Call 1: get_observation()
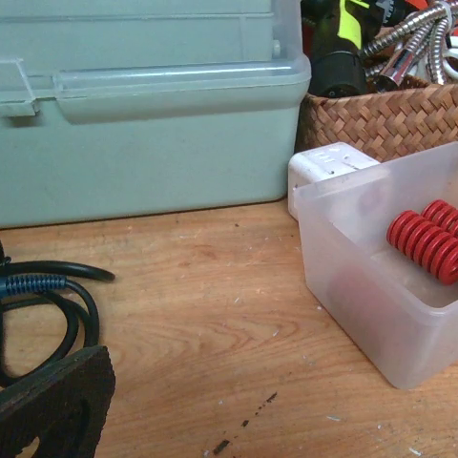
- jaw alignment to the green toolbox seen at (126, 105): left by 0.107m, then up by 0.043m
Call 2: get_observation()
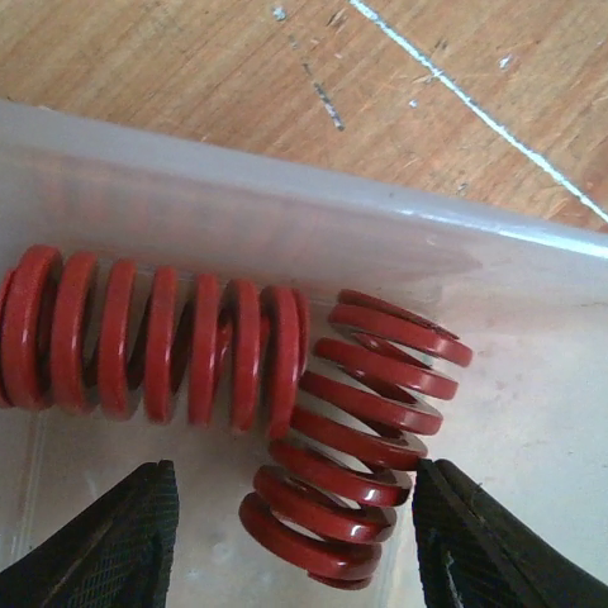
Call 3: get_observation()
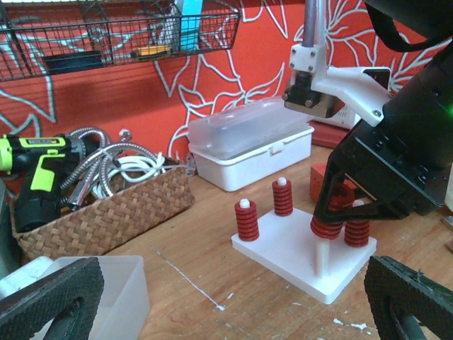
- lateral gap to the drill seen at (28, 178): left by 0.305m
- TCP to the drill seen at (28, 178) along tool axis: 0.288m
